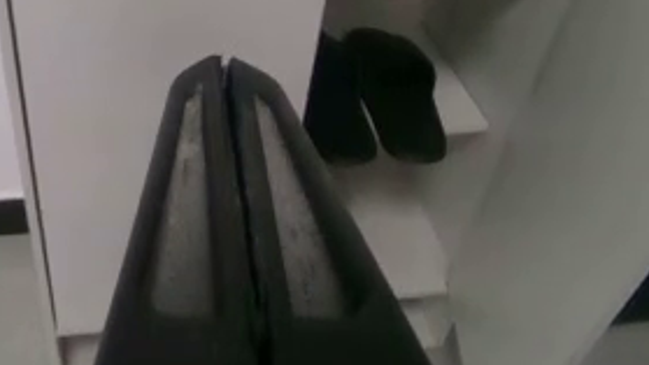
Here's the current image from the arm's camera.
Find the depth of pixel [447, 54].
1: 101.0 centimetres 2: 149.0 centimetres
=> 1
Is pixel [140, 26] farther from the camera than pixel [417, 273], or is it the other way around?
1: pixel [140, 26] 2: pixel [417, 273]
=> 2
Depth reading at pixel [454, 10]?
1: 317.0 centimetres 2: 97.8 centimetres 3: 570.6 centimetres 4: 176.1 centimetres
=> 2
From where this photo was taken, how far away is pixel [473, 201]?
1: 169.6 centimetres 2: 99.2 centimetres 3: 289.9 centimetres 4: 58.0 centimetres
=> 2
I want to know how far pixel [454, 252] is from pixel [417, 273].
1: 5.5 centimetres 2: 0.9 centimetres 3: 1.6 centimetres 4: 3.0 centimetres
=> 1
